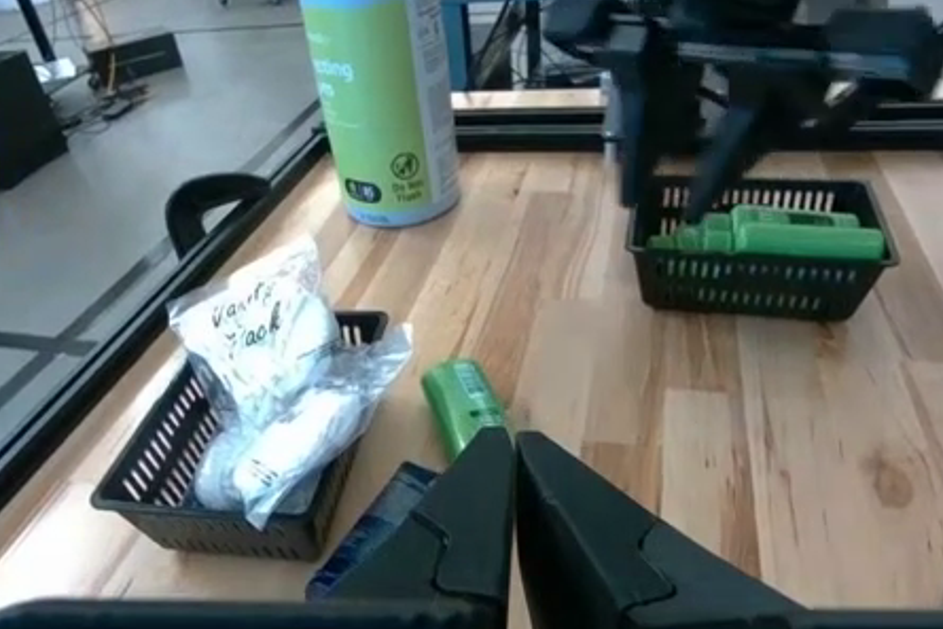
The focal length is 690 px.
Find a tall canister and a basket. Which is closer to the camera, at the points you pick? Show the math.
Tall canister: pixel (371, 5), depth: about 50.0 cm
Basket: pixel (140, 492), depth: about 35.2 cm
Comparison: 35.2 < 50.0
Closer: basket
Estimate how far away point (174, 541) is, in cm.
34.9
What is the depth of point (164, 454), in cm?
37.3
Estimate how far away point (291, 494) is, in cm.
32.4
